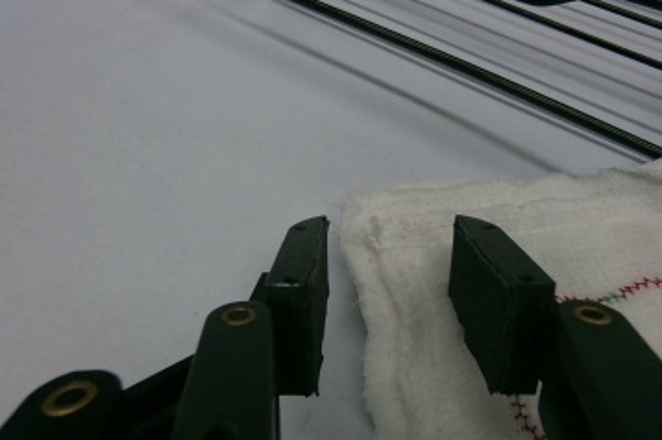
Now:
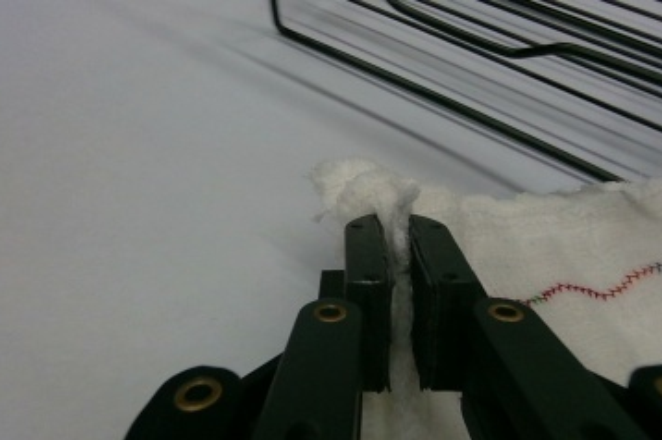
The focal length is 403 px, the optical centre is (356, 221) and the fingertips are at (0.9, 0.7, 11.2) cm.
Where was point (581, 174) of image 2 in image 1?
[625, 149]
